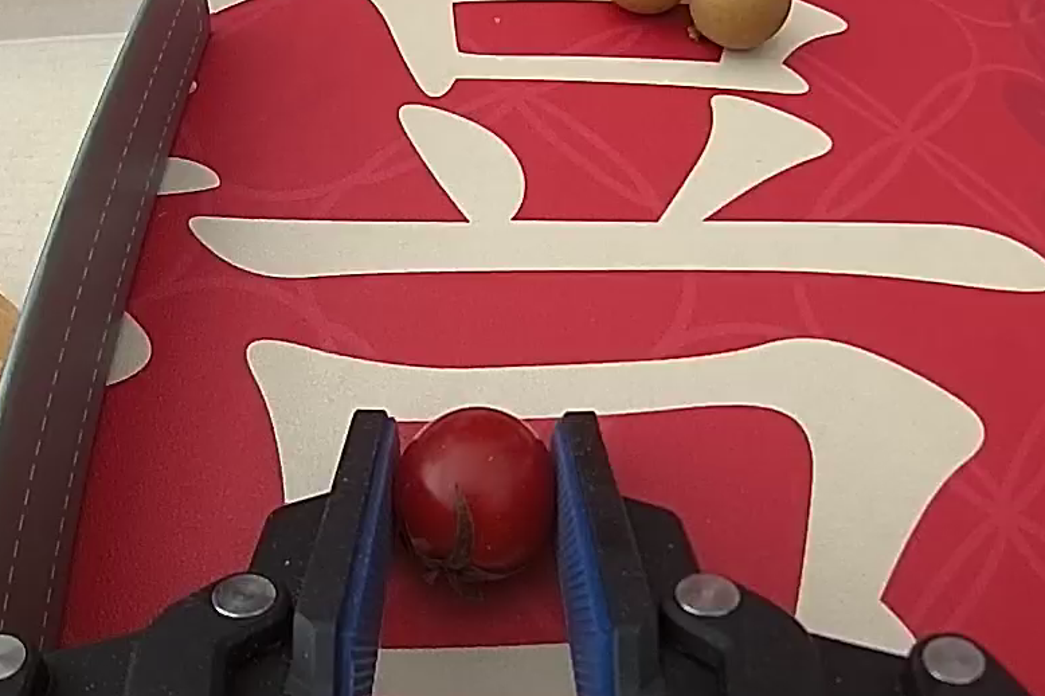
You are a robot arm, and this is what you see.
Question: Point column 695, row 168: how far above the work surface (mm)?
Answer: Its height is 0 millimeters.

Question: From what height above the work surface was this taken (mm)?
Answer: The camera is at 123 millimeters.

